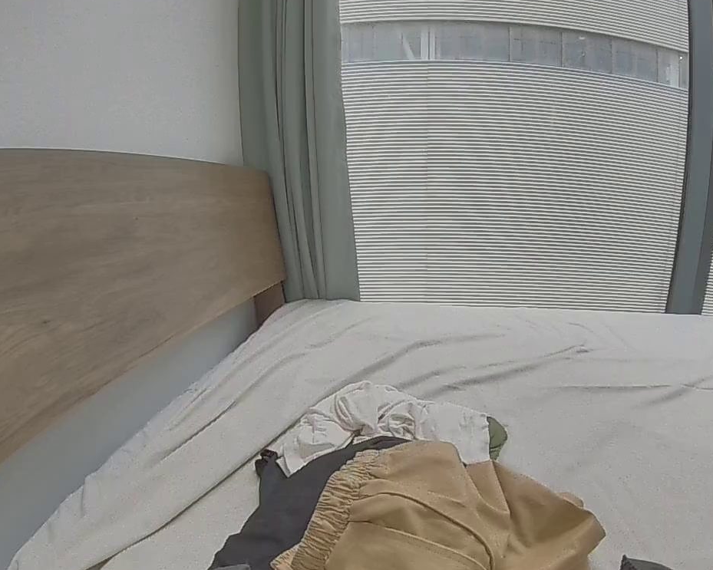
Prompt: Out of pixel (x=107, y=274) and pixel (x=561, y=31), which one is the farther away?
Response: pixel (x=561, y=31)

Prompt: Compute the depth of pixel (x=708, y=151) in camera coordinates. (in m) Leave out the unit.
Response: 1.14

Prompt: Hey, which is nearer the camera, pixel (x=632, y=133) or pixel (x=132, y=96)?
Response: pixel (x=132, y=96)

Prompt: Less than 0.6 m from the camera: is that where pixel (x=510, y=199) is? Write 1 for yes and 0 for no.
Response: 0

